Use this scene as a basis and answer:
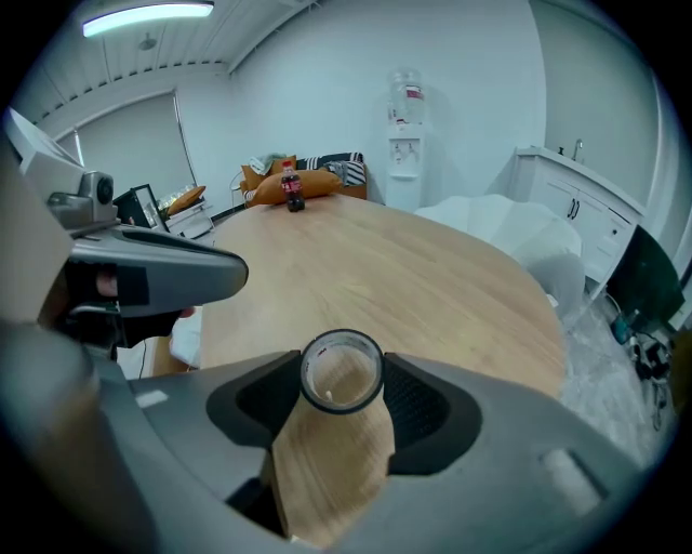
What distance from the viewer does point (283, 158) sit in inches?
74.26

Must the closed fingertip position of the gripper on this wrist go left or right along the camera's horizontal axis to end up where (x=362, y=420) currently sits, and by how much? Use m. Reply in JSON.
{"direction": "right", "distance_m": 0.022}

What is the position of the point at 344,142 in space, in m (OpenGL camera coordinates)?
(0.019, 1.414, -1.471)

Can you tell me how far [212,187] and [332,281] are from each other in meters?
3.31

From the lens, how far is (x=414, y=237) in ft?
0.98

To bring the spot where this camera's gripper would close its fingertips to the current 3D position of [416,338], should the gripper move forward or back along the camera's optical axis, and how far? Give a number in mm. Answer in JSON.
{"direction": "forward", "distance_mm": 38}

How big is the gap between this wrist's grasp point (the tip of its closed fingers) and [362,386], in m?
0.06

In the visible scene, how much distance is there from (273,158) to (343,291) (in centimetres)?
253.4

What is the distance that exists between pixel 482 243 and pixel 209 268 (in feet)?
1.32

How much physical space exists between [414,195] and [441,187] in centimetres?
36.3

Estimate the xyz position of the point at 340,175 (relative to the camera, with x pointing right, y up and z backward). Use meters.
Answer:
(-0.021, 0.797, -1.205)

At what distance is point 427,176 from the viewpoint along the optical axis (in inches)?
49.53

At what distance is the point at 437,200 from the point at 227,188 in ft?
10.54

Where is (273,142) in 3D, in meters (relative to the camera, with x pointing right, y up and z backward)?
(-1.023, 1.944, -1.910)

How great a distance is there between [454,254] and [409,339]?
0.607ft

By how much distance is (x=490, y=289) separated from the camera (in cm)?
17.6

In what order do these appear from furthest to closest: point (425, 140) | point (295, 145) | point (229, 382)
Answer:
point (295, 145) > point (425, 140) > point (229, 382)

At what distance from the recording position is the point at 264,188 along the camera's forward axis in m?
0.54

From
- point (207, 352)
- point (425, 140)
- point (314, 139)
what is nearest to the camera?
point (207, 352)

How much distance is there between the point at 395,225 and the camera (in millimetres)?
347

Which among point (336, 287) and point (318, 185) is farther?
point (318, 185)

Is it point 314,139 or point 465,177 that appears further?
point 314,139

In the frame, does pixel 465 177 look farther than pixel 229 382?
Yes

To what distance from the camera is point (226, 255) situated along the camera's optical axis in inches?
3.65

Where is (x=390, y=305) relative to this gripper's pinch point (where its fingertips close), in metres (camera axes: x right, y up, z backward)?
(0.062, 0.017, -0.073)

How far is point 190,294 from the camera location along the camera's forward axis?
0.07 metres

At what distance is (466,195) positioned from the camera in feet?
3.76
